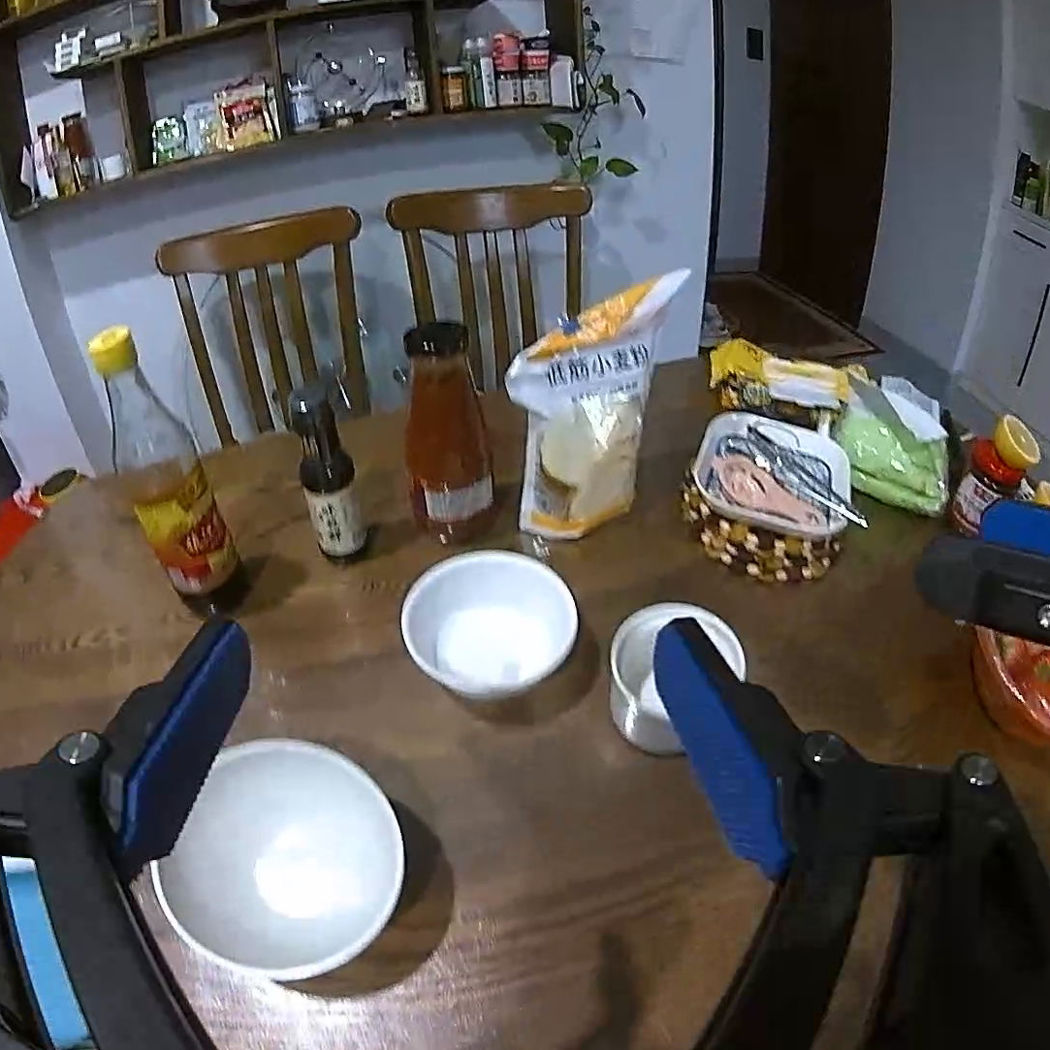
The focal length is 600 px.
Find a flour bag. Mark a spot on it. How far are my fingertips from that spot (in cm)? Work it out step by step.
Where the fingertips would meet: pixel (458, 621), depth ~ 13.1 cm
Flour bag: pixel (588, 434), depth ~ 46.0 cm
Forward = object depth - fingertip depth = 46.0 - 13.1 = 32.9 cm
Right of the fingertips ~ 10.2 cm
Down from the fingertips ~ -6.0 cm
Straight-line distance = sqrt(forward**2 + right**2 + down**2) = sqrt(32.9**2 + 10.2**2 + (-6.0)**2) = 35.0 cm
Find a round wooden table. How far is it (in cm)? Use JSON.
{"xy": [555, 851], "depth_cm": 29.5}
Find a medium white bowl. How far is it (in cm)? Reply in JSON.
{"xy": [489, 635], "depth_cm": 42.7}
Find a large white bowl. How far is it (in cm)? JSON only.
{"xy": [293, 861], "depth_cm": 28.8}
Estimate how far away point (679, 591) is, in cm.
45.0
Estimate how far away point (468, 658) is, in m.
0.413
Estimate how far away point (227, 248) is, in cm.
108.8
